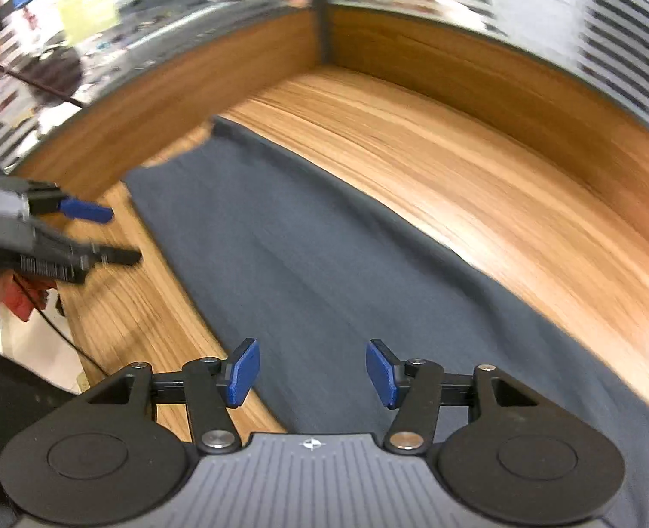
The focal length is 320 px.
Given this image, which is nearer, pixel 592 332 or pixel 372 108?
pixel 592 332

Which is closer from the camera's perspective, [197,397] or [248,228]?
[197,397]

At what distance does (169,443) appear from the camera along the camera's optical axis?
50mm

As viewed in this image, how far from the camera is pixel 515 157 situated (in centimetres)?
31.0

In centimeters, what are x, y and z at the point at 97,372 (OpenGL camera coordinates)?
(-21.1, -9.7, -23.0)

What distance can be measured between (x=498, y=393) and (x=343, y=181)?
0.845 feet

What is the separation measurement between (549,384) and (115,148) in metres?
0.568

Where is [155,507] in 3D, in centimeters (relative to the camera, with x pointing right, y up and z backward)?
(-2.7, -3.8, -3.4)

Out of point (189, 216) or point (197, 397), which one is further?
point (189, 216)

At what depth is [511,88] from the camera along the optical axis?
305 mm

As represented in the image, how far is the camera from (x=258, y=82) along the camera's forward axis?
47.4 cm

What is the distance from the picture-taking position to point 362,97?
410mm

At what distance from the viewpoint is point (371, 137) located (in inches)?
13.73

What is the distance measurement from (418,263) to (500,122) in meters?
0.266

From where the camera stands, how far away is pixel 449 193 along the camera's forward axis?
0.948 ft

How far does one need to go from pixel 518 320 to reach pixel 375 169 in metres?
0.200

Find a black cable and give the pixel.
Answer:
(65,341)

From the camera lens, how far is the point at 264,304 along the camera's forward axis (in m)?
0.247
